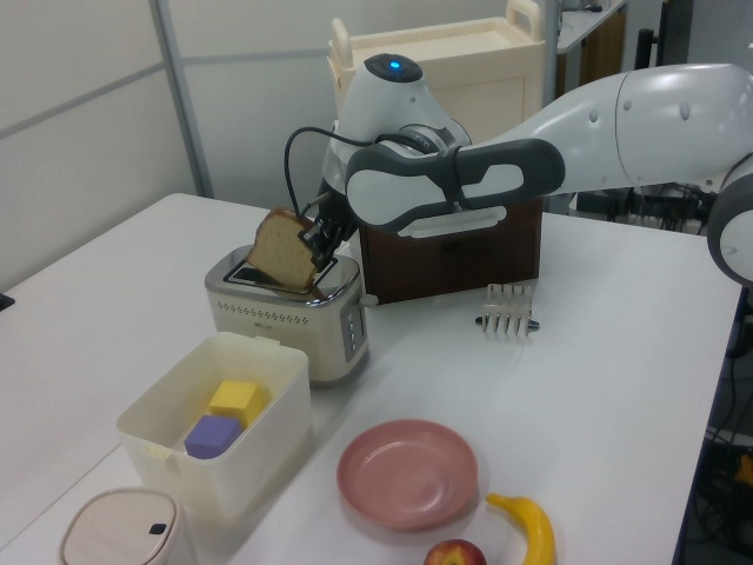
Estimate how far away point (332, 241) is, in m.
1.035
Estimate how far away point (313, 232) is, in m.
1.000
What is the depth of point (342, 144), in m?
0.896
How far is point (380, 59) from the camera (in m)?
0.843
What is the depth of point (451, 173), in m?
0.732
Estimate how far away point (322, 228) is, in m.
0.998
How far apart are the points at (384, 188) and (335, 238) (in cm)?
27.1
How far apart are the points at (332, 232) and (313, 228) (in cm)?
3.4
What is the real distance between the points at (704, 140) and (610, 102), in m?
0.091
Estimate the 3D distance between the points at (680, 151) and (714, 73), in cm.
7.0
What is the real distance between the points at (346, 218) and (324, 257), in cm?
11.6
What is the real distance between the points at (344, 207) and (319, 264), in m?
0.150
